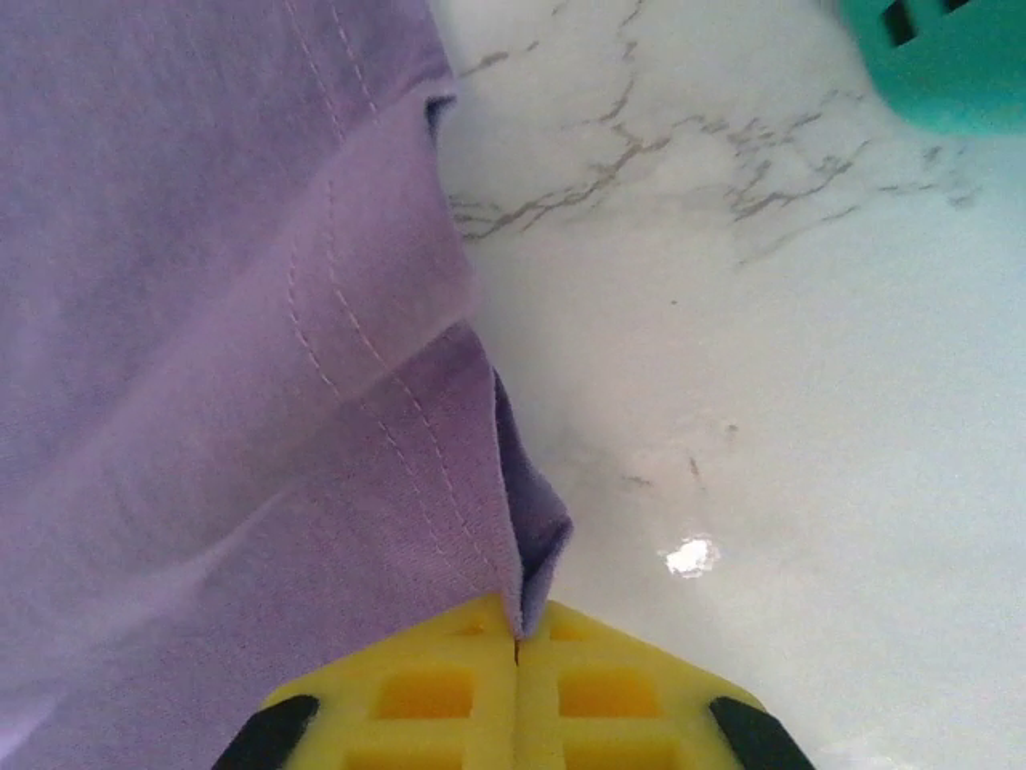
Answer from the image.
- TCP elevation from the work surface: 0.9 inches.
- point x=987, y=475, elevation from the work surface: 0.0 inches.
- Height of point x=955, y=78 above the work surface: 1.0 inches.
